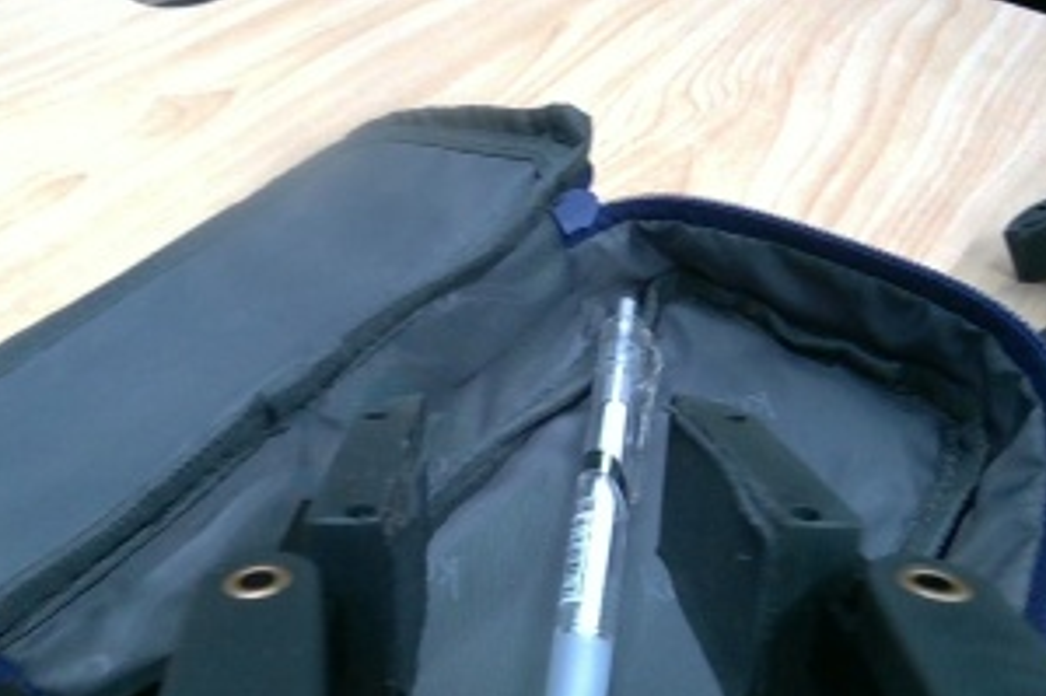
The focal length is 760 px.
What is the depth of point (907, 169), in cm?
27.3
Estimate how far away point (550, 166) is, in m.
0.196
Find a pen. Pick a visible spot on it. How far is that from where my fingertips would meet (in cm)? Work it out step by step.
Where the fingertips would meet: pixel (537, 467), depth ≈ 11.4 cm
Pen: pixel (624, 386), depth ≈ 18.7 cm
Ahead = object depth − fingertip depth = 18.7 − 11.4 = 7.3 cm
Right of the fingertips ≈ 2.8 cm
Down from the fingertips ≈ -1.5 cm
Total distance = √(ahead² + right² + down²) = √(7.3² + 2.8² + (-1.5)²) = 8.0 cm
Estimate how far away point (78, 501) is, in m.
0.143
